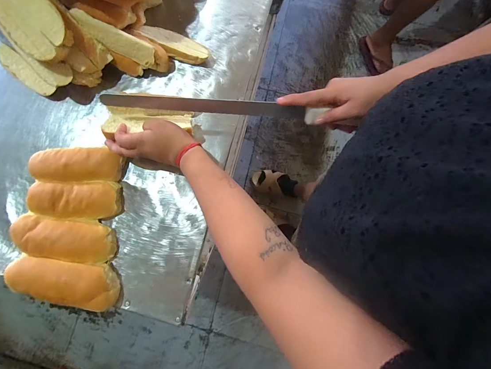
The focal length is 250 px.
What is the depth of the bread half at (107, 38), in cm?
43.3
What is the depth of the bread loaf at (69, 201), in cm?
41.1
